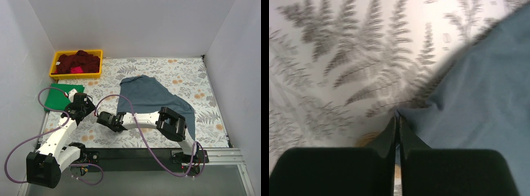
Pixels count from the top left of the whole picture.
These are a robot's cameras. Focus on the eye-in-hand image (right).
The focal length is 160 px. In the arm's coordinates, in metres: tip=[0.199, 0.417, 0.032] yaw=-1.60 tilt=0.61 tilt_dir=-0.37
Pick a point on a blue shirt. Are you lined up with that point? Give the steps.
Blue shirt: at (481, 90)
Where the gripper would land, going straight down: (396, 117)
Gap right in the picture: about 0.089 m
Gap up in the picture: about 0.024 m
Picture right, in the arm's axes = (cos(yaw), sin(yaw)) = (cos(-1.60), sin(-1.60)) = (-0.029, -1.000)
Picture up, in the arm's axes = (-sin(yaw), cos(yaw)) = (1.000, -0.029)
Move = gap right * picture right + gap up * picture up = 0.089 * (-0.029, -1.000) + 0.024 * (1.000, -0.029) = (0.021, -0.090) m
Target = tip + move = (0.199, 0.417) + (0.021, -0.090) = (0.220, 0.327) m
Length of the move = sqrt(0.021^2 + (-0.090)^2) = 0.092 m
Lined up (within 0.02 m)? 0.092 >= 0.02, so no
